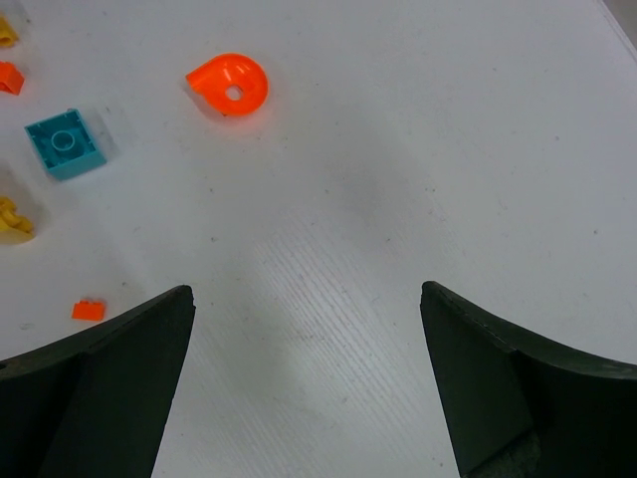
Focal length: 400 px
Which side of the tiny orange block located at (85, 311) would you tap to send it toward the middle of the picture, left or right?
Left.
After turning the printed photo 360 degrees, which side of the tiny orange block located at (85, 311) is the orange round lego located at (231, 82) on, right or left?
Right.
